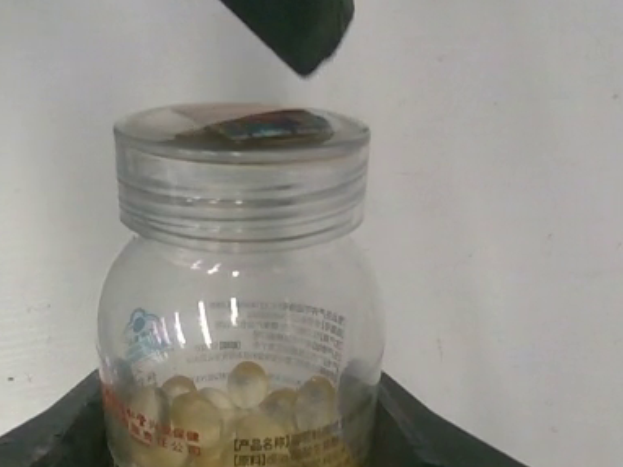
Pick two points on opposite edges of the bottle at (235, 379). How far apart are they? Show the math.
Physical span ~ 4.8 cm
Opposite edges: (101, 379), (378, 379)
Span in the image = 378 - 101 = 277 px
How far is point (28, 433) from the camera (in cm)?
9.9
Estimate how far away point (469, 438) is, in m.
0.098
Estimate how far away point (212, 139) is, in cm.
9.4
